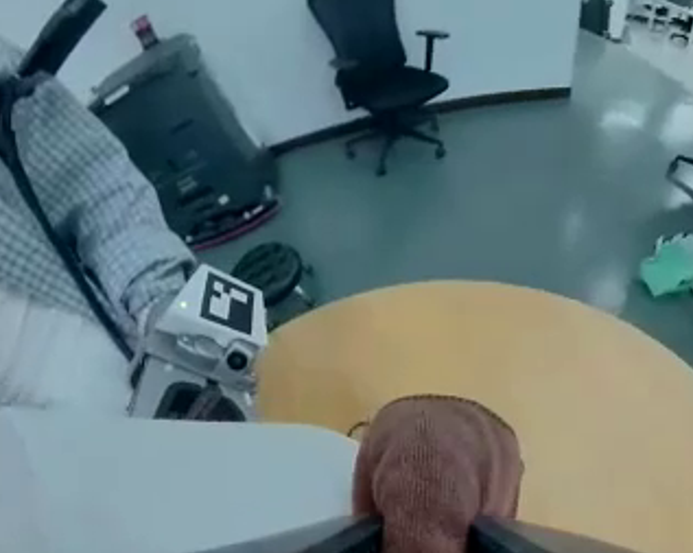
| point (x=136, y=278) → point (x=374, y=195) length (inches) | 64.3 |
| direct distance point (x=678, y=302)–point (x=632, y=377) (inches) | 46.0 |
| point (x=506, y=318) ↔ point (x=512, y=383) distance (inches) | 4.0 |
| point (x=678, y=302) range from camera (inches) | 36.7 |
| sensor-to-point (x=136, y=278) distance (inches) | 13.6 |
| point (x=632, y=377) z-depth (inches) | 12.0 |
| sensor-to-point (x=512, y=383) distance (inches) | 14.2 |
